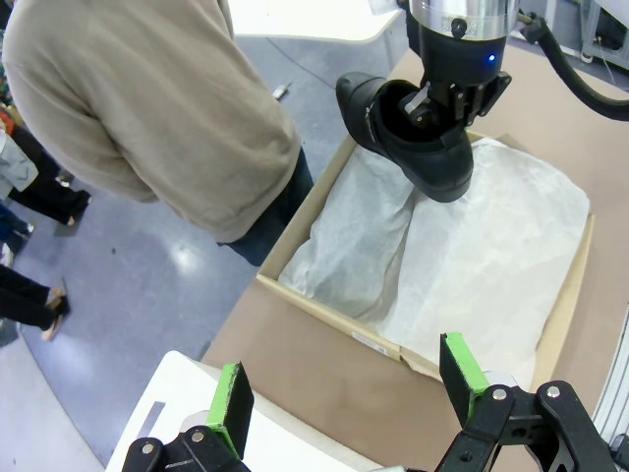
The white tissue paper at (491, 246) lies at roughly 0.433 m from the camera.
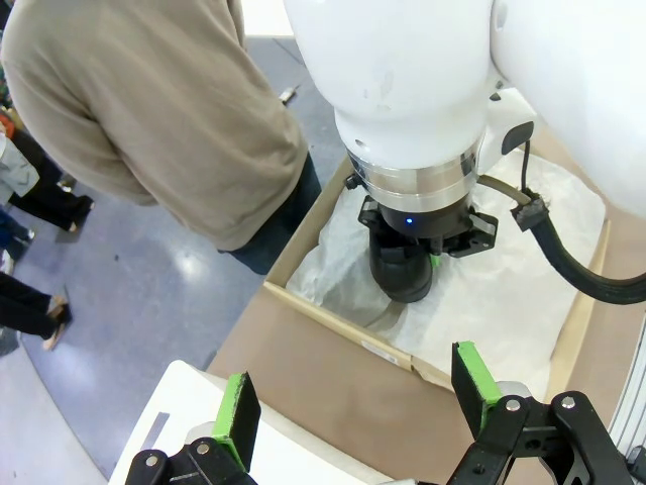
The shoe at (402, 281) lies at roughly 0.376 m from the camera.
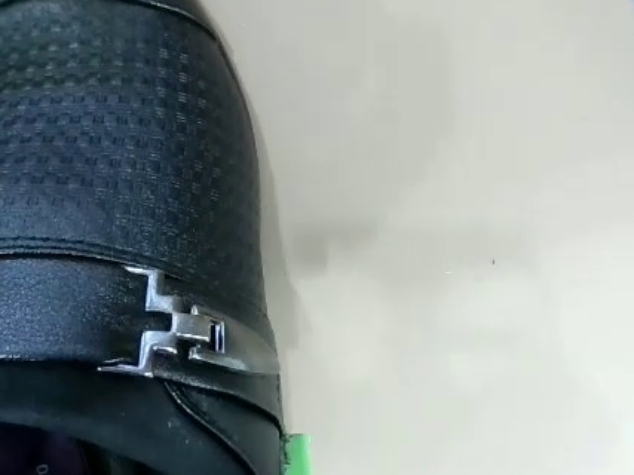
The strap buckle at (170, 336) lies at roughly 0.101 m from the camera.
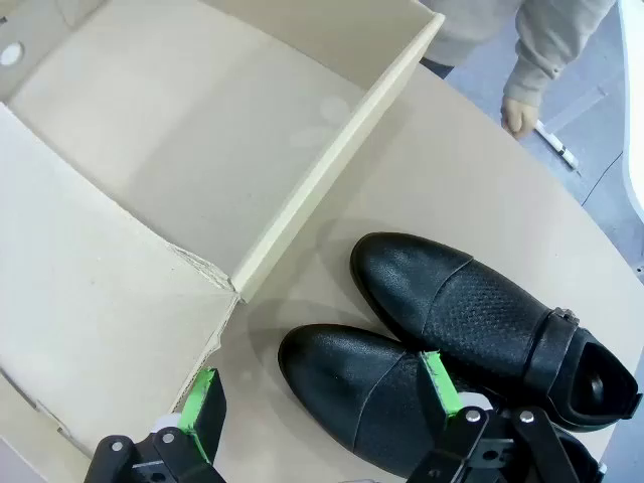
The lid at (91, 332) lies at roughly 0.233 m from the camera.
